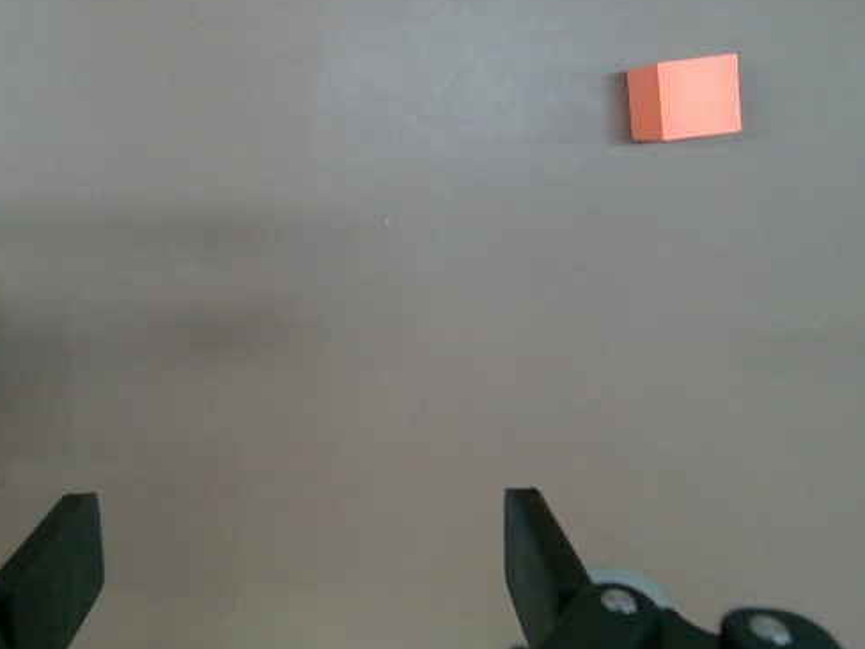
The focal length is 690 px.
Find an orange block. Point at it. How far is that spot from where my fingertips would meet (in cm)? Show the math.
Where the fingertips would meet: at (304, 495), depth ≈ 16.4 cm
Orange block: at (683, 100), depth ≈ 52.0 cm
Forward = object depth − fingertip depth = 52.0 − 16.4 = 35.6 cm
Right of the fingertips ≈ 26.5 cm
Down from the fingertips ≈ -17.1 cm
Distance = √(forward² + right² + down²) = √(35.6² + 26.5² + (-17.1)²) = 47.6 cm
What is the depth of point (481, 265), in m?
0.598
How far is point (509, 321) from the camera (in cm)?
60.6
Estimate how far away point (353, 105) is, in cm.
57.8
